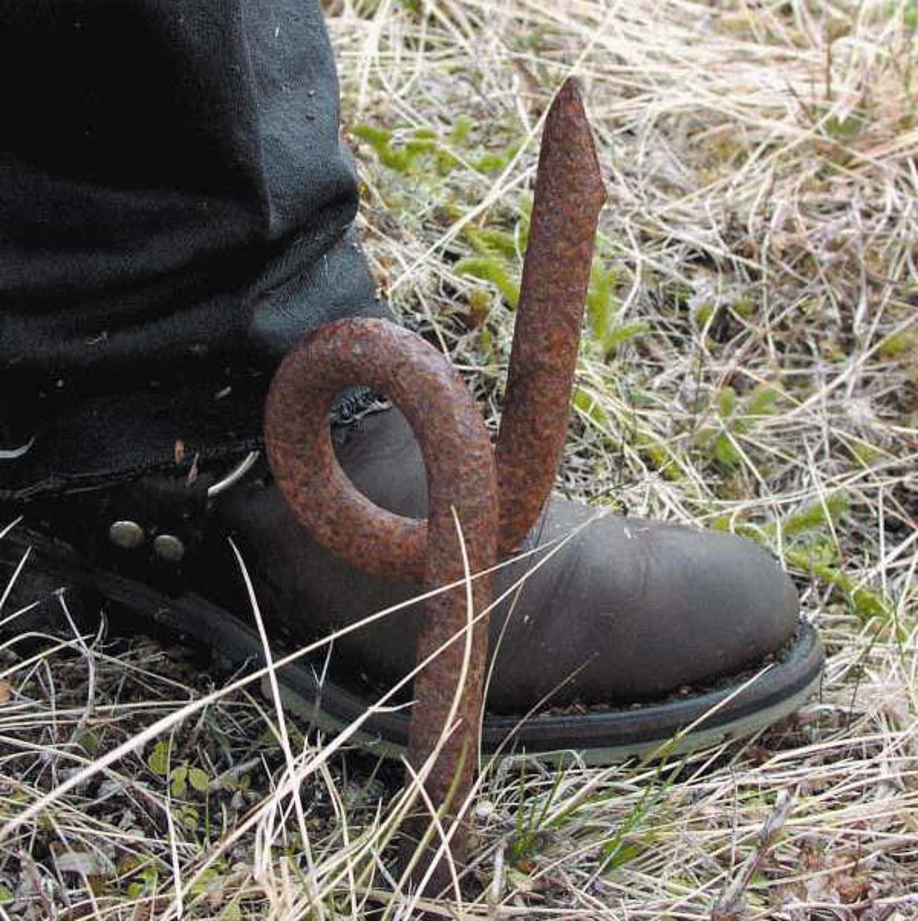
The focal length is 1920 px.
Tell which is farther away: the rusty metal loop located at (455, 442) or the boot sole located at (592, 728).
The boot sole
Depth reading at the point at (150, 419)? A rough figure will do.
0.68 metres
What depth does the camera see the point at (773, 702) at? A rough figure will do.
0.72 metres
